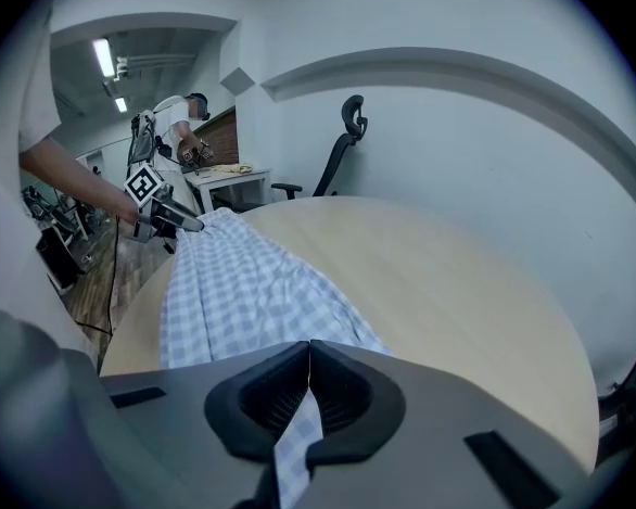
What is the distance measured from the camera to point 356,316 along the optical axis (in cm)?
17.8

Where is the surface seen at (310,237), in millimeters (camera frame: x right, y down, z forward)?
(-15, -36, 340)

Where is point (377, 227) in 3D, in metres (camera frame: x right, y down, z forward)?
(0.153, -0.070, 0.412)

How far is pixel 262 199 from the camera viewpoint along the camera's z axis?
4.670 ft

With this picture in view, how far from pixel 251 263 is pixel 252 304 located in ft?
0.261

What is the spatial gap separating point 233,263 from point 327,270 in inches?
5.89

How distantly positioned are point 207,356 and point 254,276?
4.65 inches

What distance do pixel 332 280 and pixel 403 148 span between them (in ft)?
3.031

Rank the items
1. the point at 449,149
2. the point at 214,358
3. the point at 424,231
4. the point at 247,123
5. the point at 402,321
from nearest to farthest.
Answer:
the point at 214,358 → the point at 402,321 → the point at 424,231 → the point at 449,149 → the point at 247,123

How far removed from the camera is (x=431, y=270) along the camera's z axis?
10.78 inches

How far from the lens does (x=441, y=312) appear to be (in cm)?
19.6

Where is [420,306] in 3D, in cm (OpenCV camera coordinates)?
(14.3, 7.2, 20.4)

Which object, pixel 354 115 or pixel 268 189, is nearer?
pixel 354 115

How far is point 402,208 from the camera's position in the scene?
1.890ft

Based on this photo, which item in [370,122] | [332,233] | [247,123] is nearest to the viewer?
[332,233]

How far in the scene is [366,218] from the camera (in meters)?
0.453

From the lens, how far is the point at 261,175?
1.178 metres

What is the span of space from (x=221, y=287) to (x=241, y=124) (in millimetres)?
1781

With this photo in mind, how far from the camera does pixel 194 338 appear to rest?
13.9 cm

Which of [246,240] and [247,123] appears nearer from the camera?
[246,240]

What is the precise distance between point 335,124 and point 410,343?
122.4 centimetres

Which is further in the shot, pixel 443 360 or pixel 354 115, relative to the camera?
pixel 354 115

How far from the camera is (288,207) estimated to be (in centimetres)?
48.5
